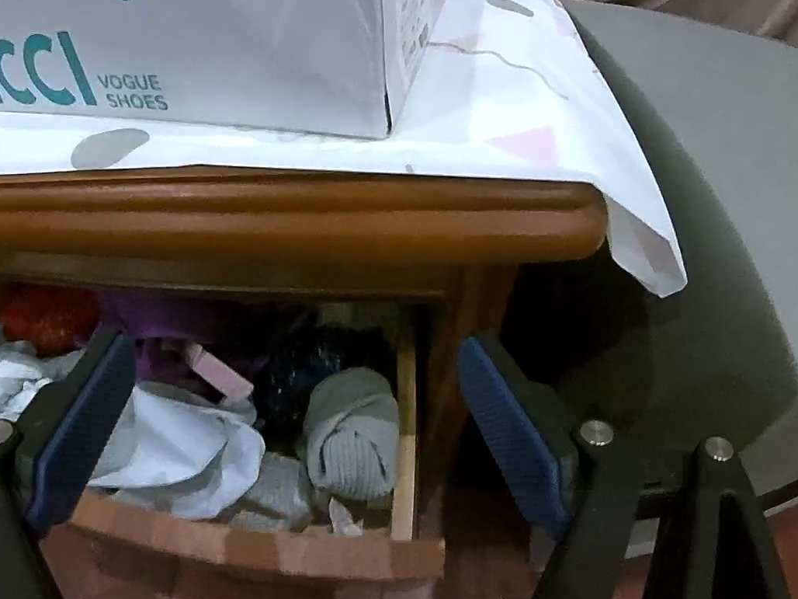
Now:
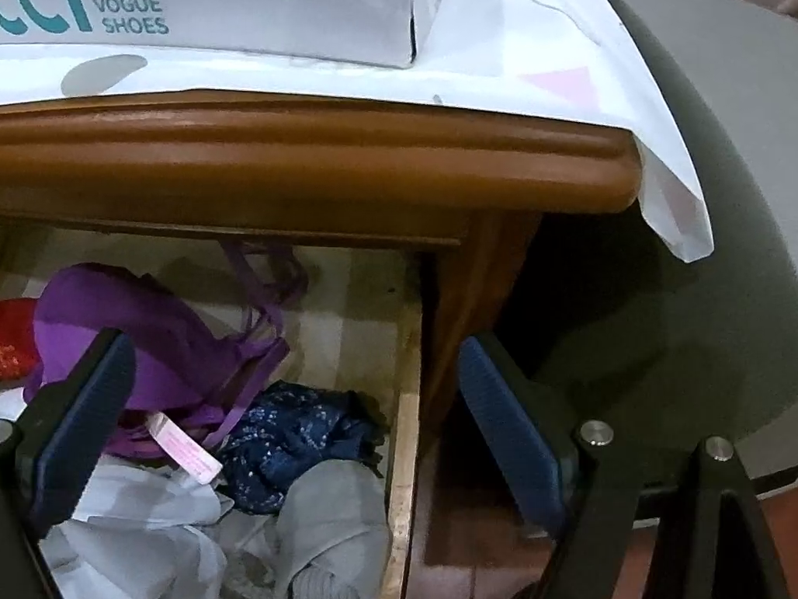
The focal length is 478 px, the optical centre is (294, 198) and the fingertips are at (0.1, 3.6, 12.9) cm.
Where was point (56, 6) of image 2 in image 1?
[63, 80]
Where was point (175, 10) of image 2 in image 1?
[173, 89]
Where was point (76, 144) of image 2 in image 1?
[87, 212]
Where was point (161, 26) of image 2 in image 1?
[160, 103]
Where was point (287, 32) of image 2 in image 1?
[275, 109]
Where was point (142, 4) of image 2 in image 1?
[142, 82]
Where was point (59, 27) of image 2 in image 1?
[66, 100]
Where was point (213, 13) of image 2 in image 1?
[208, 92]
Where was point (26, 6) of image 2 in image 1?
[34, 79]
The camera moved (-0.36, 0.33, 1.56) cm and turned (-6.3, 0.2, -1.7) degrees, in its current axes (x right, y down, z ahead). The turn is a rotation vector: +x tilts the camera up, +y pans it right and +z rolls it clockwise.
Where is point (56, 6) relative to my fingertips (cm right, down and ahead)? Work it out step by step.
Same point in image 1: (63, 80)
Lens distortion: too large to triangulate
Depth ≈ 16.5 cm
Right of the camera ≈ -9.6 cm
Down from the camera ≈ -7.8 cm
Offset = (right, down, depth) − fingertips = (-9.6, -7.8, 16.5) − (0.1, 3.6, 12.9) = (-9.7, -11.4, 3.6) cm
If I closed now, would that point be between the fingertips? no
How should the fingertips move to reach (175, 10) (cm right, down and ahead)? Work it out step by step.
Same point in image 1: (173, 89)
Lens distortion: too large to triangulate
Depth ≈ 14.0 cm
Right of the camera ≈ -3.8 cm
Down from the camera ≈ -6.0 cm
Offset = (right, down, depth) − fingertips = (-3.8, -6.0, 14.0) − (0.1, 3.6, 12.9) = (-3.9, -9.6, 1.1) cm
If I closed now, would that point be between the fingertips? no
